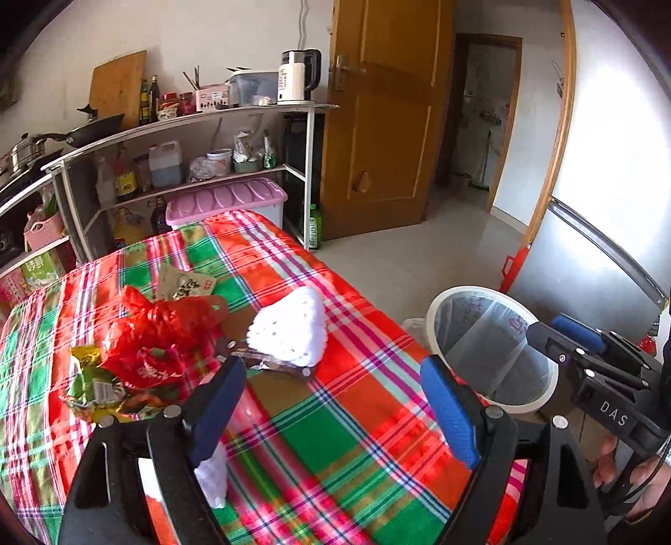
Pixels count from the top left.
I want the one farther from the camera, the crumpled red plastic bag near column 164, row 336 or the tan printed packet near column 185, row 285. The tan printed packet.
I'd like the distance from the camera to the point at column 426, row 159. 134.8 cm.
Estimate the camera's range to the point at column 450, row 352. 45.5 cm.
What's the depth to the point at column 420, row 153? 130.4 cm.
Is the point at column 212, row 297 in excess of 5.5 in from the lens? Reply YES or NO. YES.
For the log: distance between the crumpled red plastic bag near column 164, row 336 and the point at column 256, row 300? 11.1 cm.
